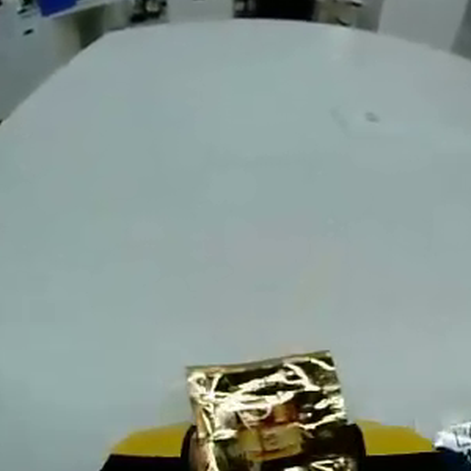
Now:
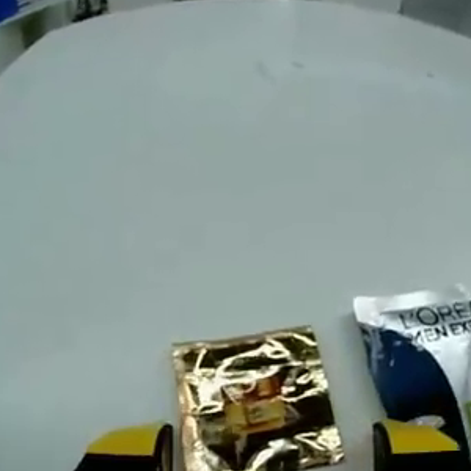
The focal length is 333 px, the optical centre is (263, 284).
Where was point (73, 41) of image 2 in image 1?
[131, 47]
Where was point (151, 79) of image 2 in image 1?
[214, 110]
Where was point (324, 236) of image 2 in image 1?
[395, 338]
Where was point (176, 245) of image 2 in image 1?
[243, 334]
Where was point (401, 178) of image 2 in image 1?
[470, 269]
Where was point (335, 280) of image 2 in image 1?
[401, 389]
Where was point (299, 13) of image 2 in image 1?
[360, 46]
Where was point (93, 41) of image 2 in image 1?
[150, 52]
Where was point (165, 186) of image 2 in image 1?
[231, 255]
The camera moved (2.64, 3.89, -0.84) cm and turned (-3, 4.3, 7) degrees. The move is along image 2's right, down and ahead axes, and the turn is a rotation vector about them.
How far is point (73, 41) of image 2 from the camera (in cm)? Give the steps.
In image 1: (131, 47)
Lens distortion: too large to triangulate
Depth by eye ~ 41.8 cm
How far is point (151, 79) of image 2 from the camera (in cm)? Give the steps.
In image 1: (214, 110)
Lens distortion: too large to triangulate
Depth by eye ~ 28.9 cm
